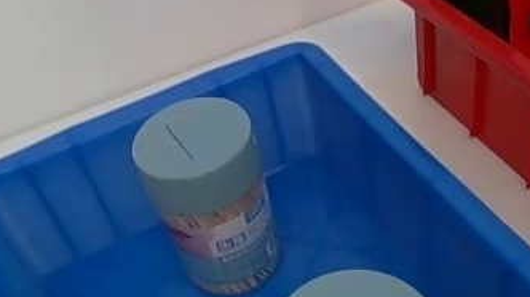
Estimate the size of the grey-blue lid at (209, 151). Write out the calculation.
Physical span ≈ 4.5 cm
Edge pixels: (140, 175), (254, 137)
Span in pixels = √((254 − 140)² + (175 − 137)²) = 120 px
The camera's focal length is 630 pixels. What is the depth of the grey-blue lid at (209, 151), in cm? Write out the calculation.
Distance from the camera = focal length × physical span / span in pixels = 630 × 4.5 / 120 = 23.6 cm
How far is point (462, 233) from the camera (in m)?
0.224
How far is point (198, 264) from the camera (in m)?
0.272
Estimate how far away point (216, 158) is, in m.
0.239
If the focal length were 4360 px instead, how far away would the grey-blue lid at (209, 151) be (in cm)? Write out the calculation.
Distance from the camera = focal length × physical span / span in pixels = 4360 × 4.5 / 120 = 163.5 cm
